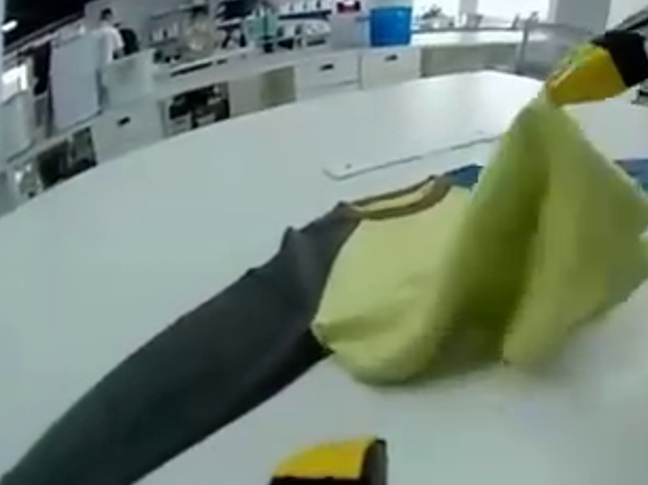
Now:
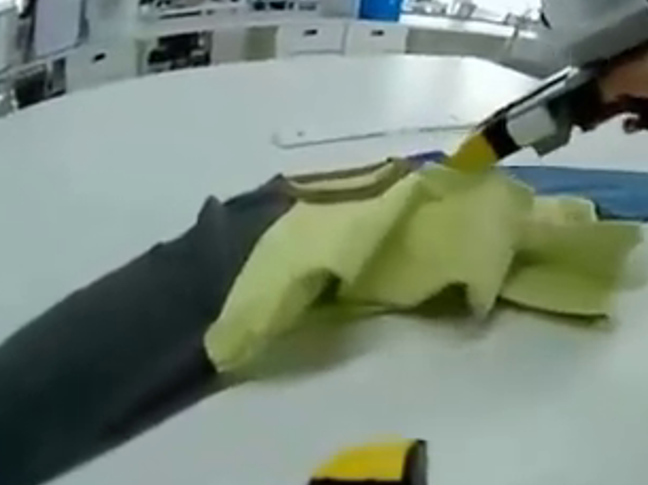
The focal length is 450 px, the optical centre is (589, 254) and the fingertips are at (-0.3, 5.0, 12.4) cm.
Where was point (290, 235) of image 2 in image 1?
[361, 250]
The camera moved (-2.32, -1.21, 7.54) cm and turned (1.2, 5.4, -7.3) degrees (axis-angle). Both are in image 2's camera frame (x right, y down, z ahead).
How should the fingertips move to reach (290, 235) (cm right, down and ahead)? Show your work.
In image 1: (361, 250)
Lens distortion: too large to triangulate
Depth ≈ 25.7 cm
Right of the camera ≈ -20.4 cm
Down from the camera ≈ -1.3 cm
From the fingertips = (right, down, depth) - fingertips = (-20.4, -1.3, 25.7) - (-0.3, 5.0, 12.4) = (-20.1, -6.3, 13.3) cm
Would closing now pinch that exact spot? no
